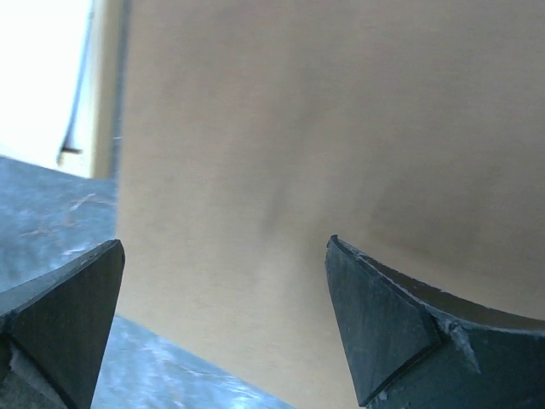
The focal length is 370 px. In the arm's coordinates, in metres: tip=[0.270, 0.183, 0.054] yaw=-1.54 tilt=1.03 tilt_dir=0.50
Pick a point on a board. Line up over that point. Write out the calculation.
Board: pixel (345, 128)
Where the gripper would land: (277, 237)
Gap right in the picture ~ 0.035 m
Gap up in the picture ~ 0.050 m
Picture right, in the arm's axes = (cos(yaw), sin(yaw)) = (cos(-1.54), sin(-1.54)) = (0.031, -1.000)
Picture up, in the arm's axes = (-sin(yaw), cos(yaw)) = (1.000, 0.031)
Move = gap right * picture right + gap up * picture up = 0.035 * (0.031, -1.000) + 0.050 * (1.000, 0.031) = (0.051, -0.033) m
Goal = tip + move = (0.270, 0.183) + (0.051, -0.033) = (0.321, 0.150) m
Length of the move = sqrt(0.051**2 + (-0.033)**2) = 0.061 m
Lined up before moving (within 0.02 m)? 0.061 >= 0.02, so no
